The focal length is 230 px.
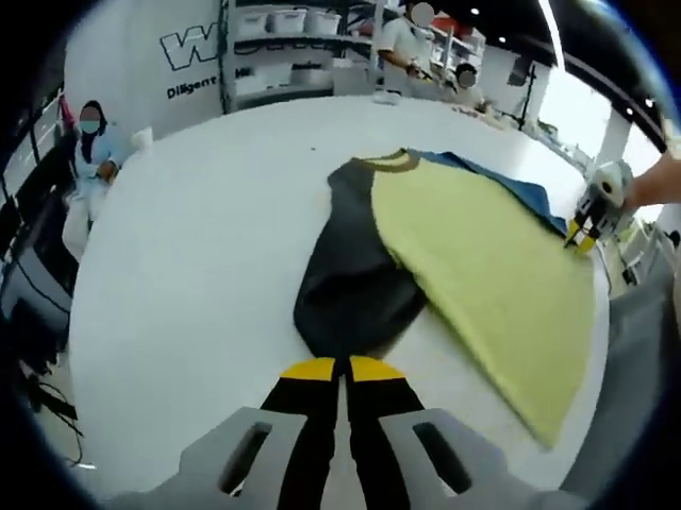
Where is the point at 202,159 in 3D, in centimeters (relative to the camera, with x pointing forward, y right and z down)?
(37.0, -29.4, -19.6)

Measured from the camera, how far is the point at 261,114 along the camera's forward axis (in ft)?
2.03

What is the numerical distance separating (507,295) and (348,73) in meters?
2.46

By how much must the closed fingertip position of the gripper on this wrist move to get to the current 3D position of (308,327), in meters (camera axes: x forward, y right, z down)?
(0.025, -0.023, 0.000)

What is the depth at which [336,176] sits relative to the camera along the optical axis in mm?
303

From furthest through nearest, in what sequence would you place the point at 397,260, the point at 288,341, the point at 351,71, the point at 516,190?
1. the point at 351,71
2. the point at 516,190
3. the point at 397,260
4. the point at 288,341

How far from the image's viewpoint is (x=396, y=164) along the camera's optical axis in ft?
1.14

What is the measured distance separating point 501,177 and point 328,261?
0.40 metres

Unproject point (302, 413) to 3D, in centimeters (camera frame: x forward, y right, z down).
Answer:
(6.0, -1.4, 5.2)

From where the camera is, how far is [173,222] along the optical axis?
0.24 m

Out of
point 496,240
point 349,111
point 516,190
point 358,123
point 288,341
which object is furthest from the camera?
point 349,111

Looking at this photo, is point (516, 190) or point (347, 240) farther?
point (516, 190)

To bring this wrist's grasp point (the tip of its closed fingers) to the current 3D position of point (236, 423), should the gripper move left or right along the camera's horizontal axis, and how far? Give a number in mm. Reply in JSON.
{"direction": "left", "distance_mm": 30}

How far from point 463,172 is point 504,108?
5.09 metres

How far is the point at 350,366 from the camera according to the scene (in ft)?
0.31

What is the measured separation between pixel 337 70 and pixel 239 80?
96.7 cm

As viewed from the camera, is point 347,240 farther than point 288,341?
Yes

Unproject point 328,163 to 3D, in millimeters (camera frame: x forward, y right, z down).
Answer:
(349, -28, -150)

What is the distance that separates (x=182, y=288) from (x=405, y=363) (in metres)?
0.21

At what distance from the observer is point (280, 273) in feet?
0.65

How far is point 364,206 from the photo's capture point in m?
0.26

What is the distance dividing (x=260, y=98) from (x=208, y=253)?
227.3cm

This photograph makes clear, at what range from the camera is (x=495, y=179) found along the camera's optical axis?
346mm

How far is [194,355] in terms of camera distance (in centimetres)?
13.9

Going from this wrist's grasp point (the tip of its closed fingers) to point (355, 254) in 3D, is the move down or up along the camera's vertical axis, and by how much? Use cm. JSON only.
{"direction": "up", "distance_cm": 5.1}

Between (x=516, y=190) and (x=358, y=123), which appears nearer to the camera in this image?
(x=516, y=190)

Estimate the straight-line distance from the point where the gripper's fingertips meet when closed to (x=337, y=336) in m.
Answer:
0.01
